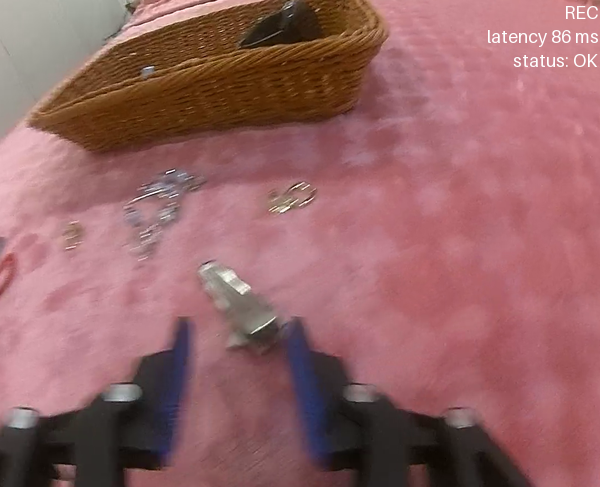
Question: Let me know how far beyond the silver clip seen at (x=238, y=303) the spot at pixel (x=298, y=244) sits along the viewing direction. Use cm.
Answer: 2.3 centimetres

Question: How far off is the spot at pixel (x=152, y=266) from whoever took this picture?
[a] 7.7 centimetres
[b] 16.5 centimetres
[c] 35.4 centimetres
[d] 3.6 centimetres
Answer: b

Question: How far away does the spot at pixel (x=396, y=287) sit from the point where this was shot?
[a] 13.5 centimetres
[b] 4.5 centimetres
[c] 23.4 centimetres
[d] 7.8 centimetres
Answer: a

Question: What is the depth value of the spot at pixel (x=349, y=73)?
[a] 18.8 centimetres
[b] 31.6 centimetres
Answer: a

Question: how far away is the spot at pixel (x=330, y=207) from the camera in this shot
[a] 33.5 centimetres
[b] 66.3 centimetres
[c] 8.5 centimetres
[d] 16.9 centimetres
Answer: d

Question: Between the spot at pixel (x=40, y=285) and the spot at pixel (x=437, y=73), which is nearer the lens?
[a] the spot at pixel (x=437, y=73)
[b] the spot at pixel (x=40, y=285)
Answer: b

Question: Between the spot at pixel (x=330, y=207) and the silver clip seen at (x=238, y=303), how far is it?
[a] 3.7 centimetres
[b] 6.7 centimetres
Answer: b

